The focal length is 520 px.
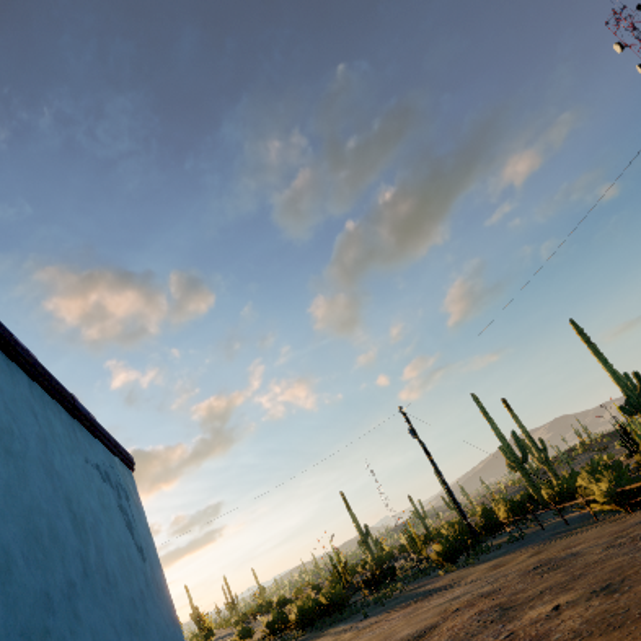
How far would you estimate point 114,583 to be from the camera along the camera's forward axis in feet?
17.1

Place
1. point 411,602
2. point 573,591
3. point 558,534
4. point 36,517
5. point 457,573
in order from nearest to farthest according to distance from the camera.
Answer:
1. point 36,517
2. point 573,591
3. point 411,602
4. point 558,534
5. point 457,573

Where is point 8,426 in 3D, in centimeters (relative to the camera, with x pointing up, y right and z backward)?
(-89, -260, -402)

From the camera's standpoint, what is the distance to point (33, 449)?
437cm

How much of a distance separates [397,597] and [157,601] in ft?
67.2

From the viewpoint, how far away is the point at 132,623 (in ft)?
17.3

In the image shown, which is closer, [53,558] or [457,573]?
[53,558]

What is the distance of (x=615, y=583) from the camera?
8928mm

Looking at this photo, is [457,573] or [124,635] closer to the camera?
[124,635]

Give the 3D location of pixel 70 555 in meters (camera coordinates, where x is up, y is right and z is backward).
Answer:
(-2.07, -2.20, -4.25)

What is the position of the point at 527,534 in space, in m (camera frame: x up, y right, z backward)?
(-10.86, 10.19, -27.00)

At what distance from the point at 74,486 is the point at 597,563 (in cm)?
1095

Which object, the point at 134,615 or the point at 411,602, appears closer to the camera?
the point at 134,615

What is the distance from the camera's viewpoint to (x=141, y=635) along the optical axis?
17.7 ft

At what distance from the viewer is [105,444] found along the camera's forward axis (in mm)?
7313

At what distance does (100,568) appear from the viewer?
193 inches

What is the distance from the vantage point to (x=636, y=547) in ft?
38.1

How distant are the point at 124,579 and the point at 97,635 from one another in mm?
1572

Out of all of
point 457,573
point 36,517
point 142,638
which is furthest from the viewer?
point 457,573

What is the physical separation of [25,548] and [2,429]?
0.98 meters

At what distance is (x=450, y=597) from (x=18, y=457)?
604 inches

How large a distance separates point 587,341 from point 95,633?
34.4 metres

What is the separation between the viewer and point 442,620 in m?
12.5
